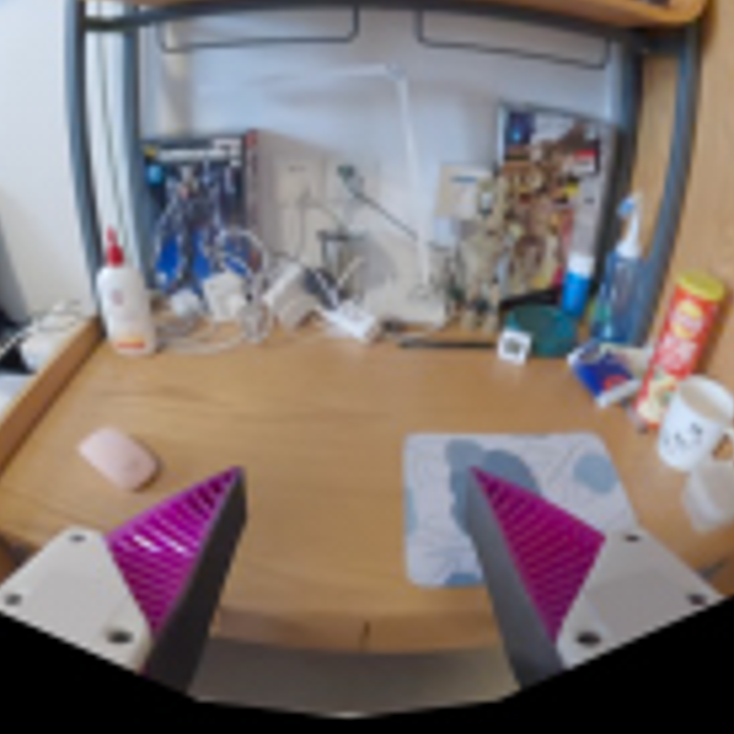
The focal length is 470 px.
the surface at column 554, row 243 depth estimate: 76.6 centimetres.
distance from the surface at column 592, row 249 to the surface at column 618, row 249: 10.9 centimetres.
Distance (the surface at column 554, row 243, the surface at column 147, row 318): 69.4 centimetres.
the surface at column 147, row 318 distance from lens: 66.2 centimetres.
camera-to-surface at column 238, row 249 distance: 78.6 centimetres.
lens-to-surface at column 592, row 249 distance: 76.9 centimetres.
